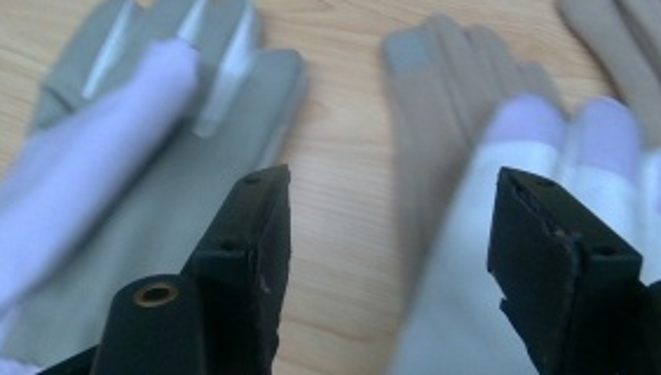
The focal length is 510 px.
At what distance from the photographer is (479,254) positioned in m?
0.164

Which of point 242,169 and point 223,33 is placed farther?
point 223,33

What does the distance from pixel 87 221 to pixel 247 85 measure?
0.284 ft

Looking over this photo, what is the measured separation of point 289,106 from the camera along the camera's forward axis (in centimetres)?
22.3

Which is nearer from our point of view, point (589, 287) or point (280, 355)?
point (589, 287)

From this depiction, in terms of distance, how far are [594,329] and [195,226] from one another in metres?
0.153

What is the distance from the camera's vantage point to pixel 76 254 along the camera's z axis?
18.8 centimetres

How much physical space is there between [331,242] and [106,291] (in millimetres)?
87

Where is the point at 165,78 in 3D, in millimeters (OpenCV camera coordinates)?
(-60, -40, 187)

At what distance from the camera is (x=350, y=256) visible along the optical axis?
0.210 m

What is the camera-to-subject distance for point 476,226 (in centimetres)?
16.9

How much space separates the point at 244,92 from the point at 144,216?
0.069 m

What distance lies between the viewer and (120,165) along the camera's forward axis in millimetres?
187

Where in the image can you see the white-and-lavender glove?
(469, 310)

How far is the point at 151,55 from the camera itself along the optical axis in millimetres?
189

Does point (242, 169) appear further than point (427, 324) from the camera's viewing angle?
Yes

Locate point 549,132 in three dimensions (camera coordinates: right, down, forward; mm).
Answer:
(78, -20, 178)

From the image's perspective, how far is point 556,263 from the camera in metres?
0.075
